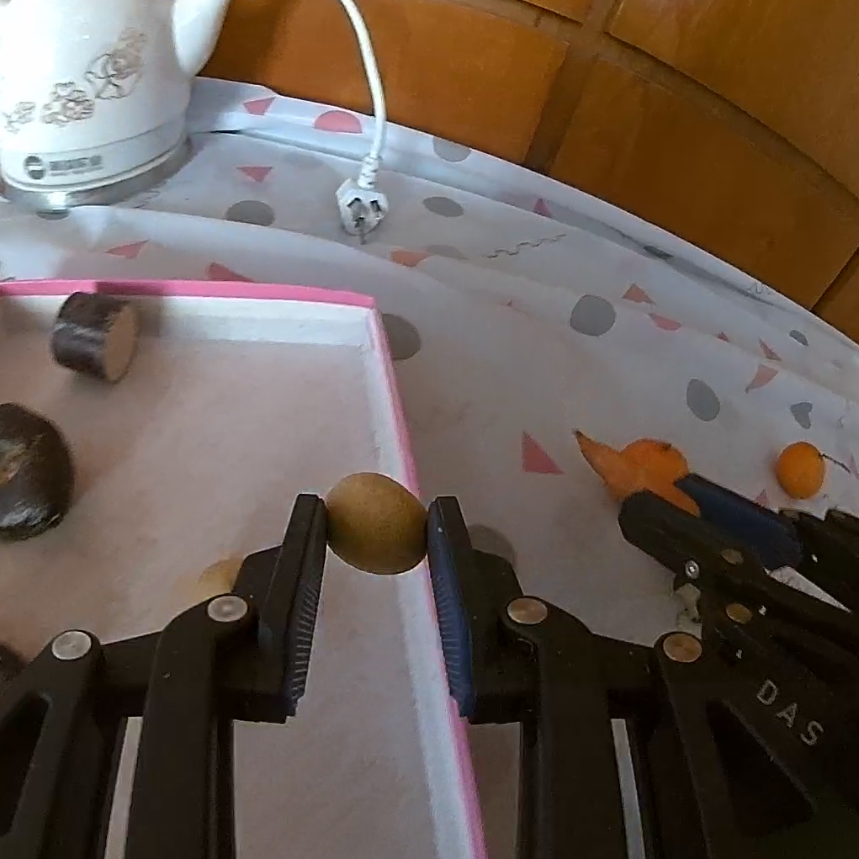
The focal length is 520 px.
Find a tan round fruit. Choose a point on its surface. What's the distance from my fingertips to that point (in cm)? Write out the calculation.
Where the fingertips would meet: at (372, 507), depth ≈ 13.1 cm
Tan round fruit: at (375, 529), depth ≈ 11.5 cm
Ahead = object depth - fingertip depth = 11.5 - 13.1 = -1.6 cm
Right of the fingertips ≈ 0.1 cm
Down from the fingertips ≈ 0.1 cm
Straight-line distance = sqrt(ahead^2 + right^2 + down^2) = sqrt((-1.6)^2 + 0.1^2 + 0.1^2) = 1.6 cm
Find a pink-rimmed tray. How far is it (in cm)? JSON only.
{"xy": [253, 396], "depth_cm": 21.6}
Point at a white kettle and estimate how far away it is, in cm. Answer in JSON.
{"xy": [90, 66], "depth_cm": 22.5}
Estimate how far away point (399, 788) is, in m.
0.13
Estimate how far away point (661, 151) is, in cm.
36.7
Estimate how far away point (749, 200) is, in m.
0.37
